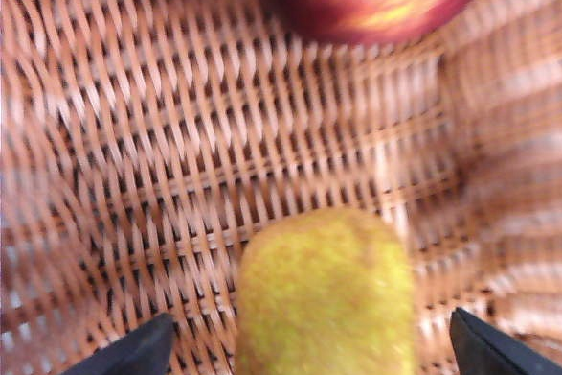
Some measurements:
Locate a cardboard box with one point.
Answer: not in the image
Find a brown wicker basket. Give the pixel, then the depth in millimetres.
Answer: (144, 131), 146 millimeters
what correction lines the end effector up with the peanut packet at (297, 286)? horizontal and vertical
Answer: not found
